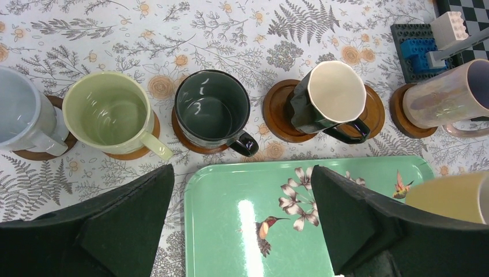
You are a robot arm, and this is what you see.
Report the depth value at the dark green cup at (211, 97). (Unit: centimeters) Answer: 37.9 centimeters
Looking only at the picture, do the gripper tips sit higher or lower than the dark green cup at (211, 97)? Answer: lower
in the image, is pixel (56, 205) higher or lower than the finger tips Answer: lower
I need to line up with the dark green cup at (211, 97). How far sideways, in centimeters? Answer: left 5.1 centimeters
